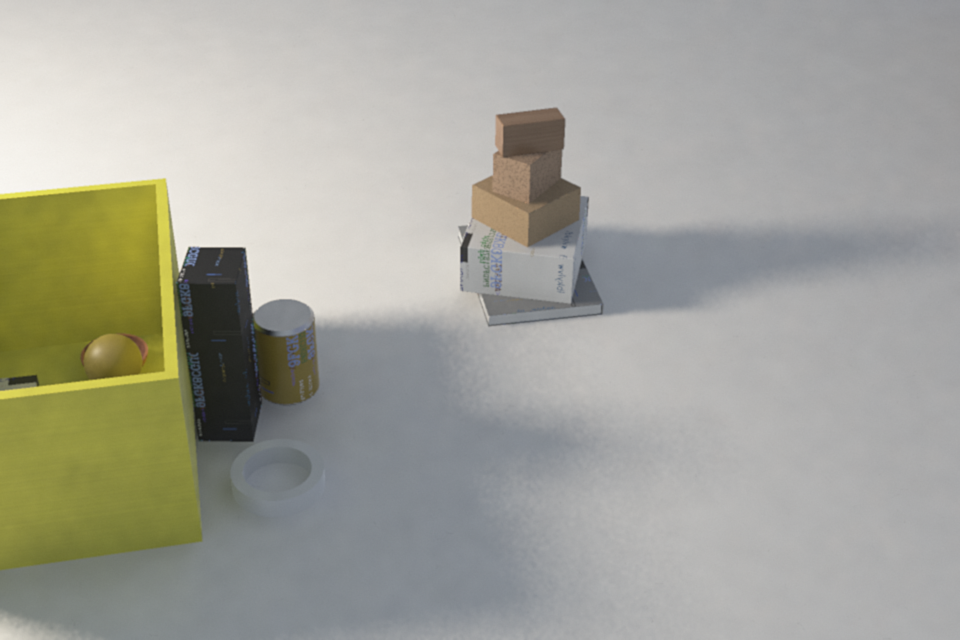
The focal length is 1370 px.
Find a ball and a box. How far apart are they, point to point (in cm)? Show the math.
Ball: at (112, 357), depth ~ 158.0 cm
Box: at (220, 343), depth ~ 150.4 cm
Difference across the image ~ 14.0 cm
Depth difference = 158.0 - 150.4 = 7.6 cm
Straight-line distance = sqrt(difference across the image**2 + depth difference**2) = sqrt(14.0**2 + 7.6**2) = 15.9 cm
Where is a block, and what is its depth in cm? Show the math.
Pixel: (530, 132)
Opposite edges: (495, 136), (564, 127)
Apparent size = sqrt((564 - 495)**2 + (136 - 127)**2) = 70 px
Physical size ~ 9.0 cm
Depth = focal length * physical size / apparent size = 1370 * 9.0 / 70 = 176.1 cm
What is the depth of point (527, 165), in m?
1.73
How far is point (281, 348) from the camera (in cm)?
158.8
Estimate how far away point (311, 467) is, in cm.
152.7
